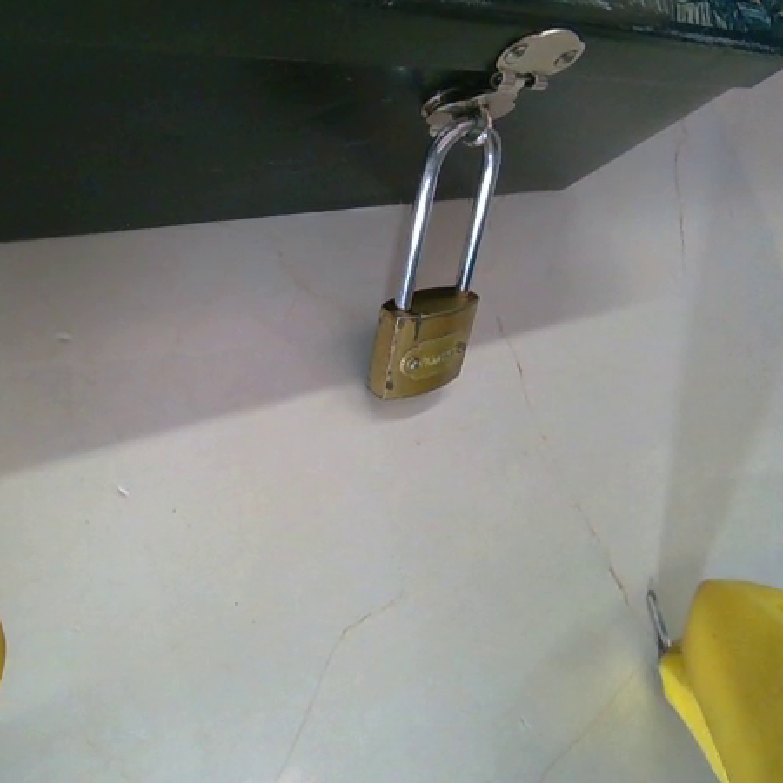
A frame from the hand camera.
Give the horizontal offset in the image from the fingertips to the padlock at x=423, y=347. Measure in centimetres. From here, 2.2 centimetres right.
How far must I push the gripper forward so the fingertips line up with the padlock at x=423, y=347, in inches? About 3.6 inches, forward only.
